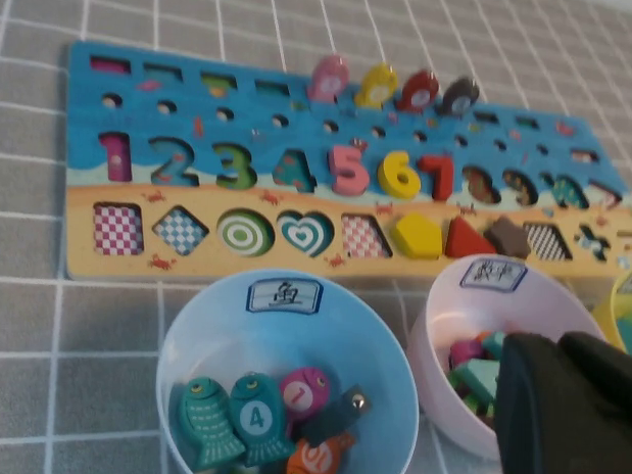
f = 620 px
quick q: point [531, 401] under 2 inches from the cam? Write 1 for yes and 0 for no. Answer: 0
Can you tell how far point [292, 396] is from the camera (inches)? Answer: Roughly 11.8 inches.
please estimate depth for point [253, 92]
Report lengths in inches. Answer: Estimated at 17.3 inches.
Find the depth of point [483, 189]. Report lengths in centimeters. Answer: Point [483, 189] sits about 47.2 centimeters away.
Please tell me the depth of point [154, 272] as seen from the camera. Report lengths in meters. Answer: Estimated at 0.328 meters.
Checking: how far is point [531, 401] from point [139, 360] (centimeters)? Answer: Around 24.2 centimeters, point to point.
